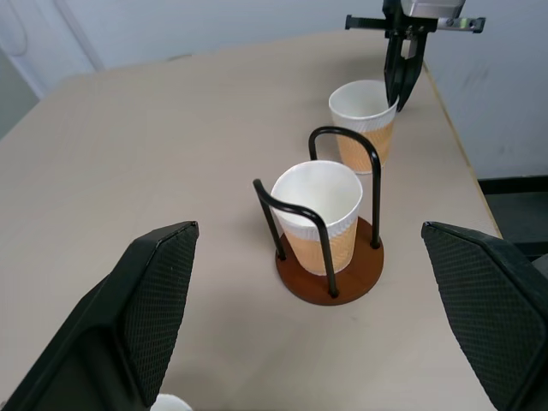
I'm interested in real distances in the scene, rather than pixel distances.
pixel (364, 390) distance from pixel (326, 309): 3 inches
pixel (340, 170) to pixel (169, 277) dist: 8 inches
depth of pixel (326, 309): 12 inches
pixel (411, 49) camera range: 13 inches
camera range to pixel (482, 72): 33 inches
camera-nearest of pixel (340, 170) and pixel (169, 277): pixel (169, 277)
